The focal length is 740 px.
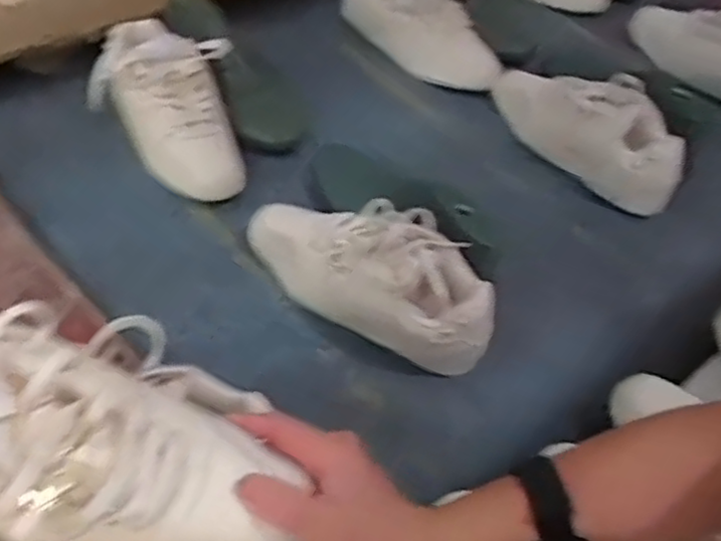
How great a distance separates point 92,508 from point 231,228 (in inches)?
17.97

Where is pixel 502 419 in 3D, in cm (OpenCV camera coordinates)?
(12.9, 13.6, 67.2)

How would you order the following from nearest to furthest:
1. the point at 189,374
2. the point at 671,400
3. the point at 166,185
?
the point at 189,374, the point at 671,400, the point at 166,185

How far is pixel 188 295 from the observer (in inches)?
27.93

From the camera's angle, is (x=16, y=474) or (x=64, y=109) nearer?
(x=16, y=474)

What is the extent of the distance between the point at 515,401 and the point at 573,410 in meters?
0.052

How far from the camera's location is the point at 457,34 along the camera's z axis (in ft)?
3.453

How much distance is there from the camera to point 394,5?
1.009m

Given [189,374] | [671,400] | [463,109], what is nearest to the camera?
[189,374]

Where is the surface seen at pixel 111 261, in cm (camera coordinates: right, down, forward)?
(-24.6, -0.8, 72.9)

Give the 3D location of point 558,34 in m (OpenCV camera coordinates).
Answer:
(0.301, -0.359, 1.123)

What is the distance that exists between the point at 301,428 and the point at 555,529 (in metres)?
0.160

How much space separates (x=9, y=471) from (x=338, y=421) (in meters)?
0.331

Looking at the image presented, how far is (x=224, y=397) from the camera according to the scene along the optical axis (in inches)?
20.71

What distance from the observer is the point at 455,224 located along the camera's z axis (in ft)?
2.316

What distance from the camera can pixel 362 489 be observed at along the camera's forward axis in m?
0.420

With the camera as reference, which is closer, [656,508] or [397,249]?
[656,508]

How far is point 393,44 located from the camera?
103.2 centimetres

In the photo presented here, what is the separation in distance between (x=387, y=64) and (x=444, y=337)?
21.03 inches

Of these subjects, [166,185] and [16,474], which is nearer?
[16,474]

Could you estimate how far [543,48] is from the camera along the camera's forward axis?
1.100 m

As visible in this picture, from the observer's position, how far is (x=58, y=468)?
38.0cm
